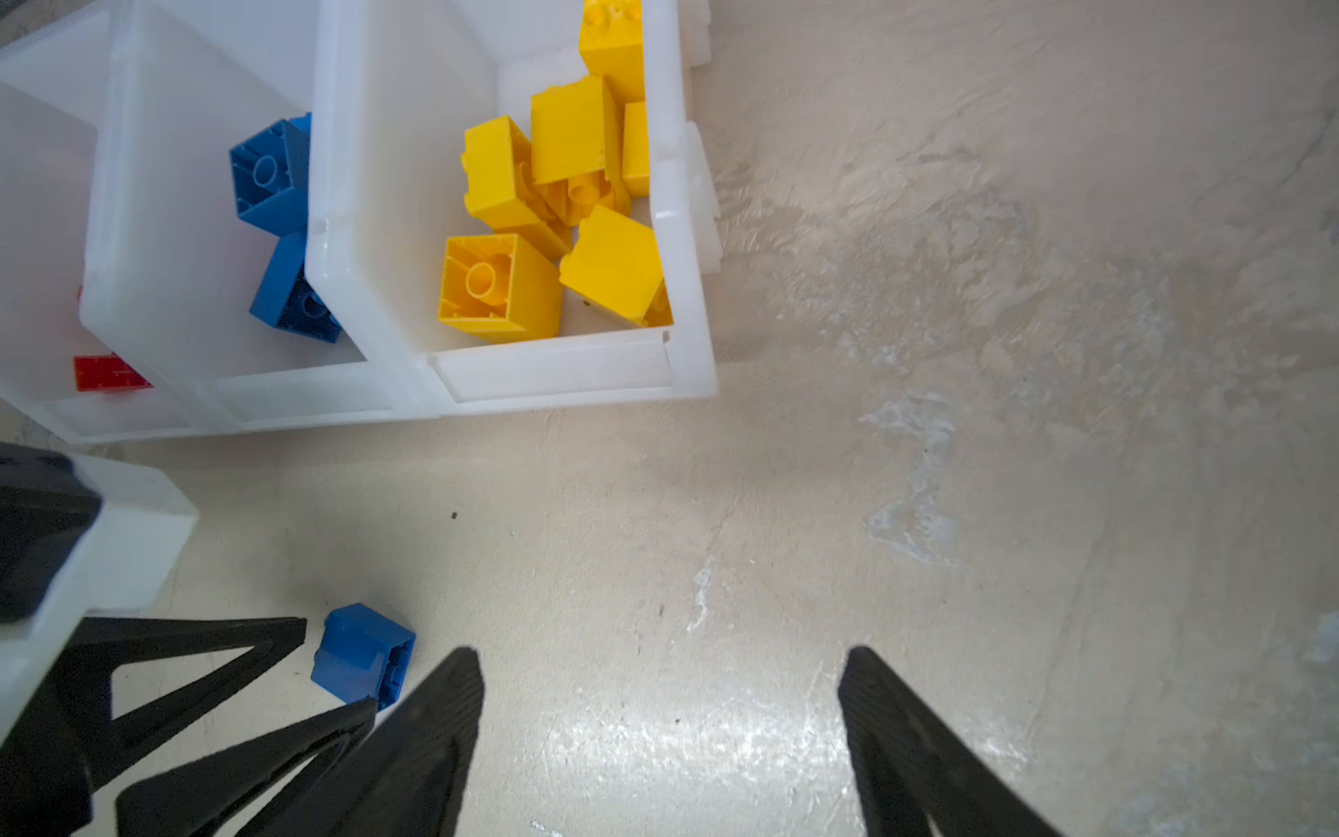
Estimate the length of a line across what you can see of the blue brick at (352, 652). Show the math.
True size ~ 4.1 cm
Edges: (320, 643), (406, 668)
Size in the image = sqrt((406 - 320)**2 + (668 - 643)**2) = 90 px
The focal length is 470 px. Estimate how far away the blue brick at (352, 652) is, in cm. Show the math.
Depth = focal length * true size / size in the image = 470 * 4.1 / 90 = 21.4 cm
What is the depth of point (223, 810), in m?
0.135
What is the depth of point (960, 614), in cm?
16.5
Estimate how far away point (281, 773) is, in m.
0.154
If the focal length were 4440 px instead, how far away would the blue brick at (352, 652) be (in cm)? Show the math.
Depth = focal length * true size / size in the image = 4440 * 4.1 / 90 = 202.3 cm
